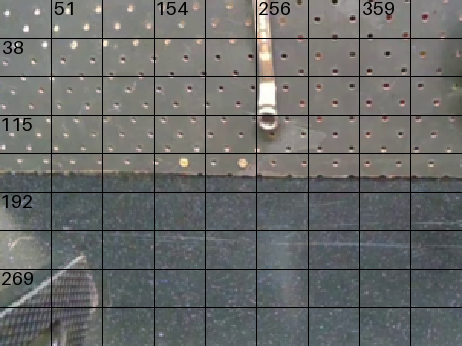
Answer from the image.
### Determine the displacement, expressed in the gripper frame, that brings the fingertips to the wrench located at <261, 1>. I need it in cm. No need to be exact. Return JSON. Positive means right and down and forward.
{"right_cm": -3, "down_cm": -1, "forward_cm": 24}

